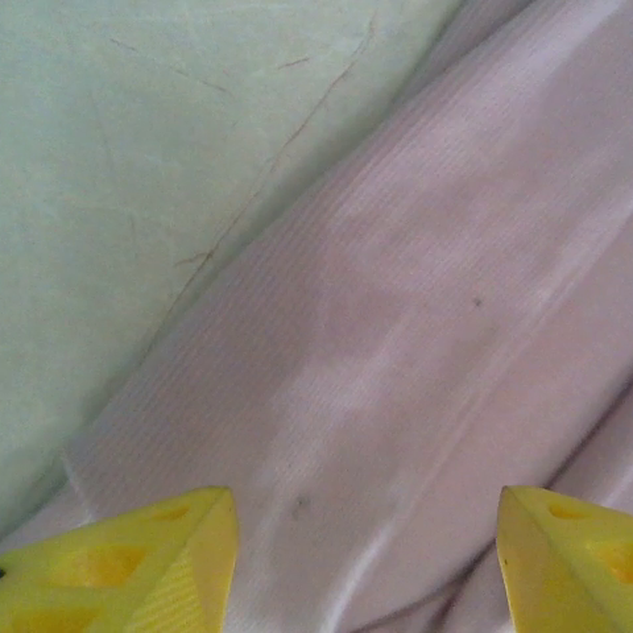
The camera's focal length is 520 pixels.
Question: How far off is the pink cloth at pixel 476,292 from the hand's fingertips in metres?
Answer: 0.072

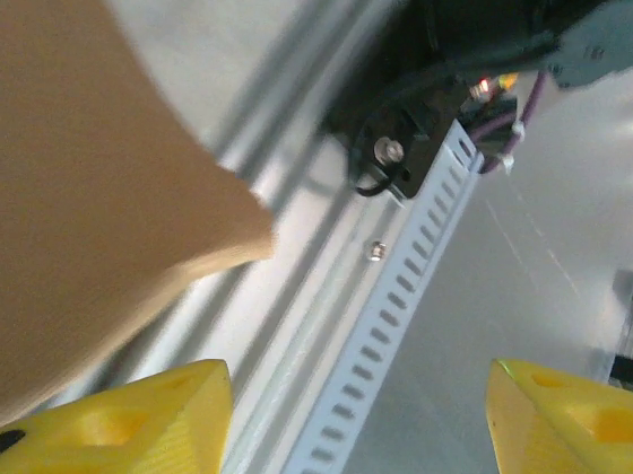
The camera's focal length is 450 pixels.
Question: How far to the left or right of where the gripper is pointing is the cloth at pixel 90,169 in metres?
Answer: left by 0.085

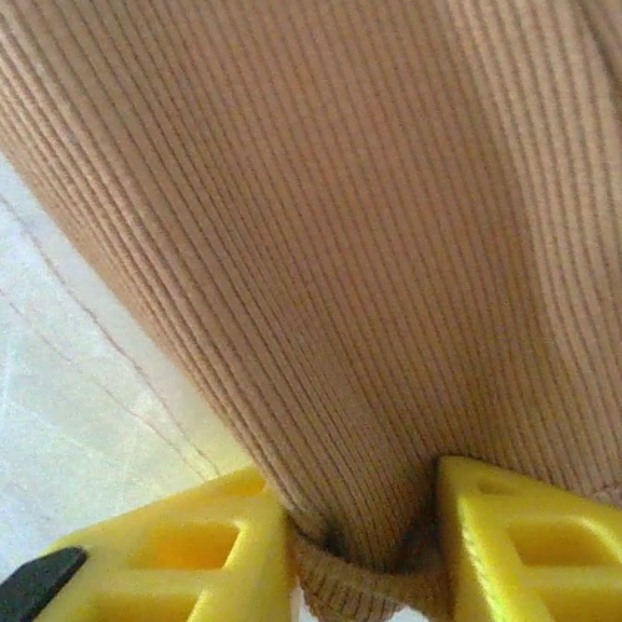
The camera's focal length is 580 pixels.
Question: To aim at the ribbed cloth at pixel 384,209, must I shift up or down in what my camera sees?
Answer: up

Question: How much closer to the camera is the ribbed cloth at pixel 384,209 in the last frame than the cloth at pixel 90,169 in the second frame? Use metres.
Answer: 0.068

